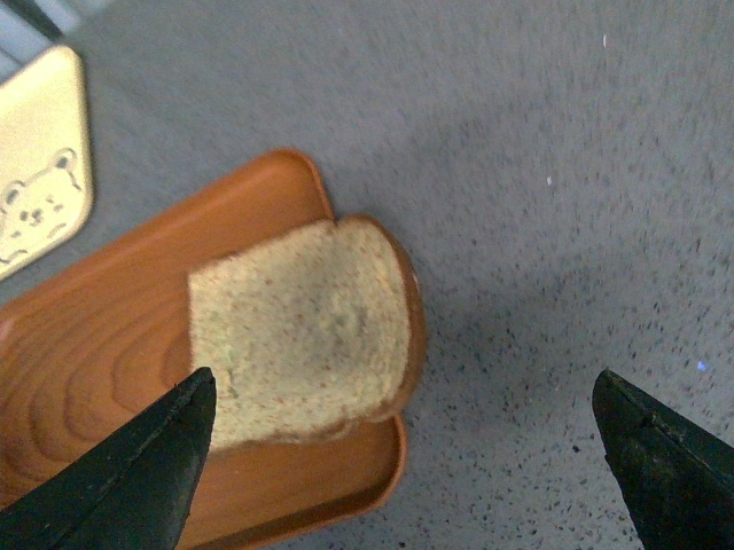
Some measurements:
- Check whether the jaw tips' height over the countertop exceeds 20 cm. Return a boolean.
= false
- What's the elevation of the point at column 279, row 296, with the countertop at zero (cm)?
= 2.4
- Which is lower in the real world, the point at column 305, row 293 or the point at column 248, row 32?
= point at column 248, row 32
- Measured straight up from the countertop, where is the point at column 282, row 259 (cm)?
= 2.6
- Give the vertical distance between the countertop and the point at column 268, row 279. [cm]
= 2.4
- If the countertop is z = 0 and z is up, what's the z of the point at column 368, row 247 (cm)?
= 3.2
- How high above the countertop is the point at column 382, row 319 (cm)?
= 3.1
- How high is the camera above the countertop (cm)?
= 23.2
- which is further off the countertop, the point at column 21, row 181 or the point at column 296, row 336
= point at column 296, row 336
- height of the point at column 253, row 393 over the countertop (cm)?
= 1.9
